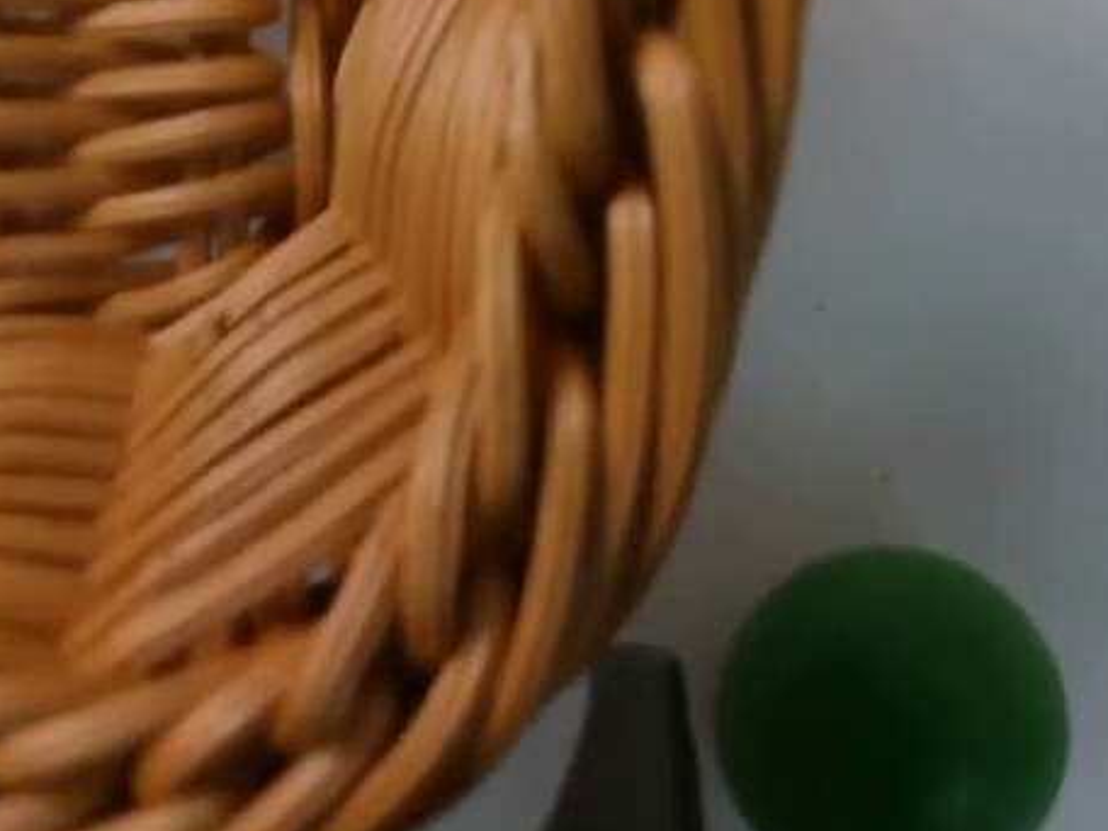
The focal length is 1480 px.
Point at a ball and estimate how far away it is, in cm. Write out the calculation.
Pixel: (890, 715)
Opposite edges: (715, 720), (1067, 720)
Size in the image = 1067 − 715 = 352 px
True size ≈ 4.3 cm
Distance = focal length × true size ÷ size in the image = 1480 × 4.3 ÷ 352 = 18.1 cm
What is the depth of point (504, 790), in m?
0.206
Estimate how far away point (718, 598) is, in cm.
20.8
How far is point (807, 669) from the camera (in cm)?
18.4
